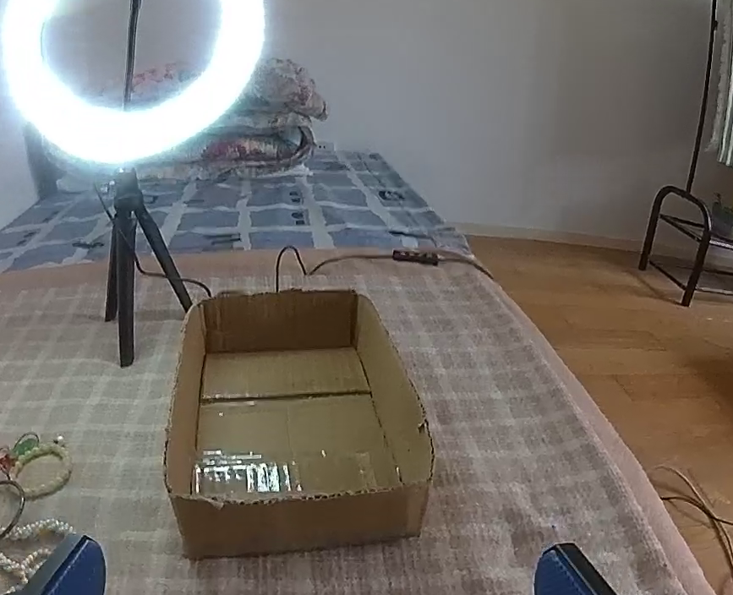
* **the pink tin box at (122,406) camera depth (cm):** Pink tin box not found.
* **the spot at pixel (227,477) z-depth (cm):** 36
* **box pixel:** (304,425)
